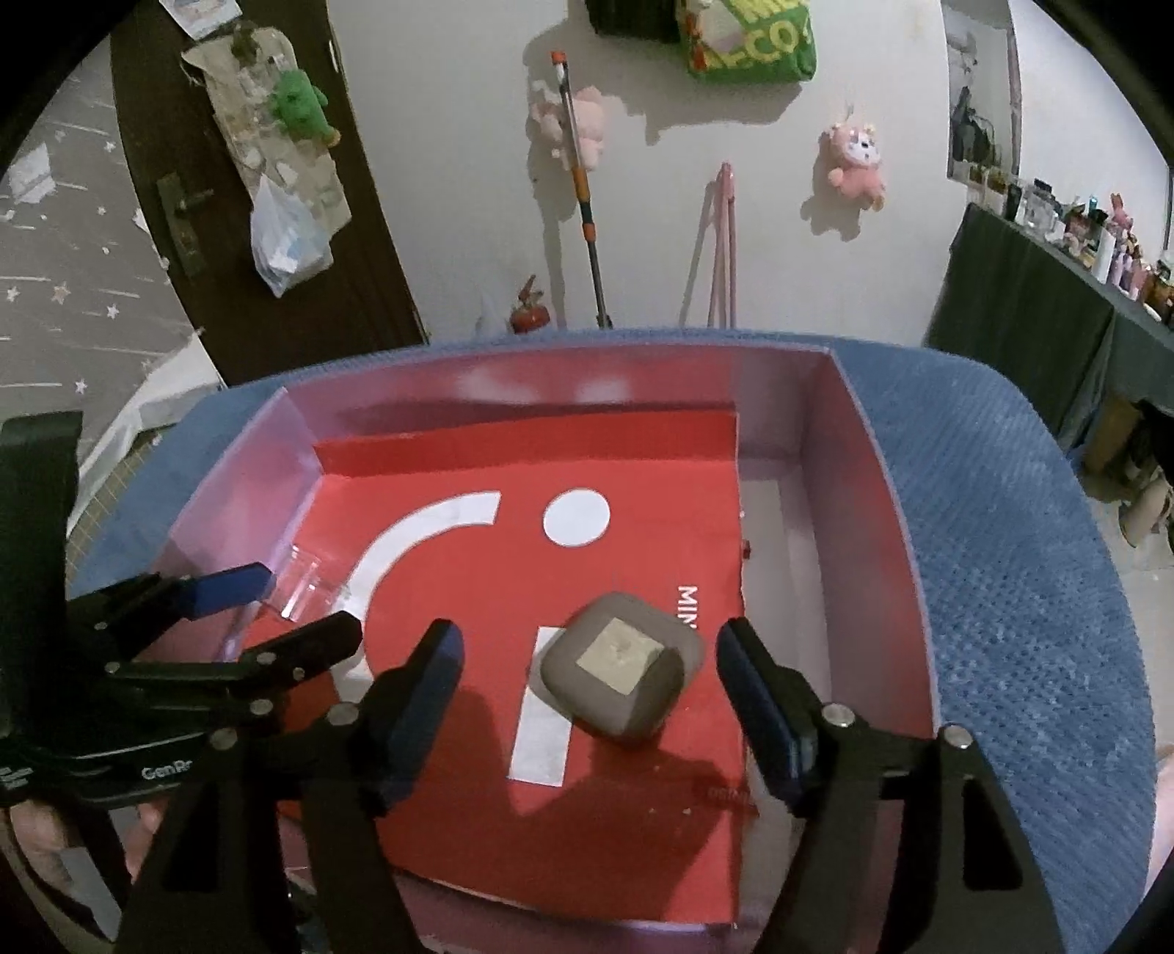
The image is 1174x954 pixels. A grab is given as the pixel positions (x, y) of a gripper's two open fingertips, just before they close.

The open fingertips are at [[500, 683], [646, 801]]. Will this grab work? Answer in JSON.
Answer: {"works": false, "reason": "slips"}

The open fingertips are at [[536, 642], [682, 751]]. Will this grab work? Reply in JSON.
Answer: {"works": true}

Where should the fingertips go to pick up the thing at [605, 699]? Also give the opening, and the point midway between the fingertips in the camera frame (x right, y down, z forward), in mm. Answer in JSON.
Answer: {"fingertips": [[551, 625], [704, 722]], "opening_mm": 71, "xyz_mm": [13, 60, 159]}

